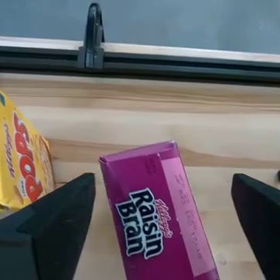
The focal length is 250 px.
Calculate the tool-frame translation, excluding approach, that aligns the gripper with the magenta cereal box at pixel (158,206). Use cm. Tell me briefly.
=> Just 0.3 cm to the left and 1.4 cm down.
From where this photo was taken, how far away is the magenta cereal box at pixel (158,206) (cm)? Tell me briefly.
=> About 12.0 cm.
